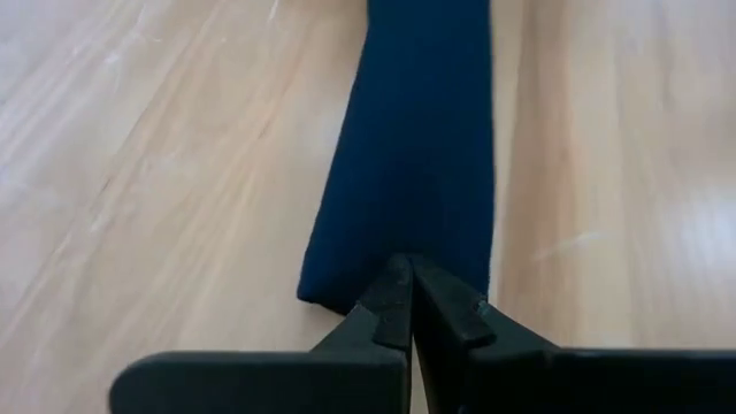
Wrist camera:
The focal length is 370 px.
I want to know how far the surface at [52, 390] is from the camera. Depth: 10.1 cm.
I want to know how far the surface at [445, 110] is from the camera. Depth: 15.5 cm.
I want to know how far the surface at [515, 136] is from the camera. Depth: 15.5 cm.
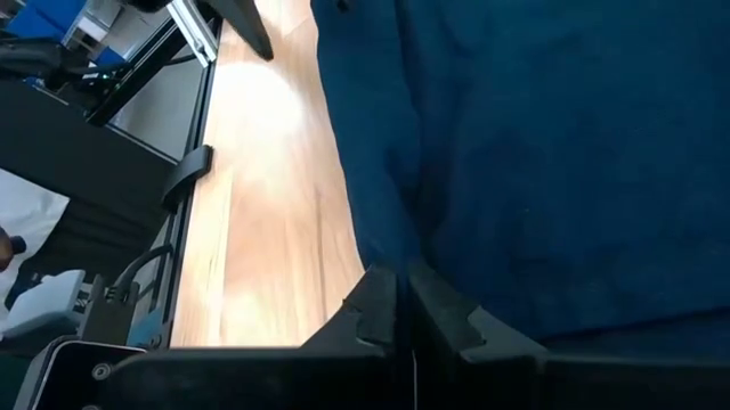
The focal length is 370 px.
I want to know how far the surface at [176, 194] is from the camera. Depth: 25.9 cm.
I want to know how far the surface at [613, 91] is from the camera. Depth: 12.7 cm.
I want to know how far the surface at [521, 189] is from the camera. Depth: 12.5 cm.
